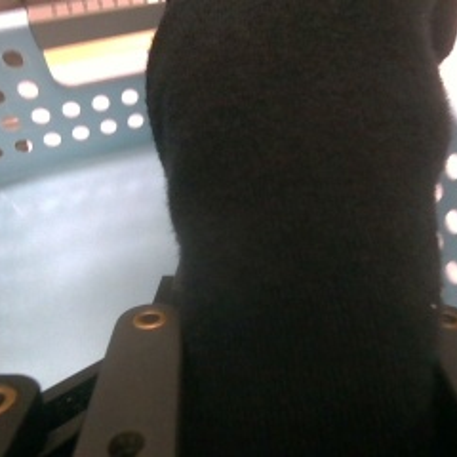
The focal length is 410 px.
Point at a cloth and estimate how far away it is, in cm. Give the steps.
Position in the image: (296, 170)
Endpoints: (174, 228), (435, 228)
Size in the image = 435 - 174 = 261 px
Physical size ≈ 4.0 cm
Distance = focal length · physical size / size in the image = 410 · 4.0 / 261 = 6.3 cm
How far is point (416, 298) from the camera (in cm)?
6.1
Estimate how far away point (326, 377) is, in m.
0.06
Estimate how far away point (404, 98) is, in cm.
5.9
